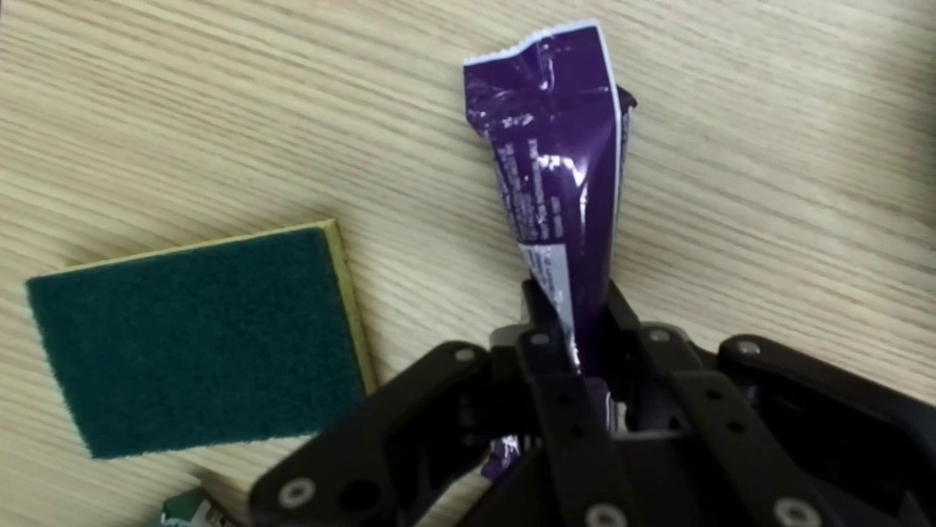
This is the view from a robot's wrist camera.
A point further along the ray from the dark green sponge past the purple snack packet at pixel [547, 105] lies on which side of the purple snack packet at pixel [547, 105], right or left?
Right
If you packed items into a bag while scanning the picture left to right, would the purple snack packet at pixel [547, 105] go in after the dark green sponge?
Yes
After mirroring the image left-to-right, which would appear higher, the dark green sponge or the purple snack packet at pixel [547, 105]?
The purple snack packet
